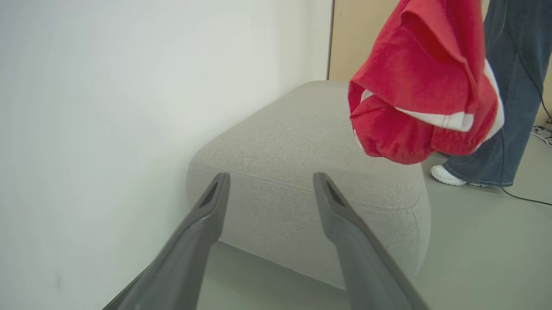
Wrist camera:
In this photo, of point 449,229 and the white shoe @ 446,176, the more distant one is the white shoe @ 446,176.
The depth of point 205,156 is 51.7 cm.
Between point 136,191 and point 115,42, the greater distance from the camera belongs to point 136,191.
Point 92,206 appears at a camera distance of 42.3 cm.
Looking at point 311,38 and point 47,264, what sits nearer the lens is point 47,264.
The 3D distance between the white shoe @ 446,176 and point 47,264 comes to 125.7 cm.
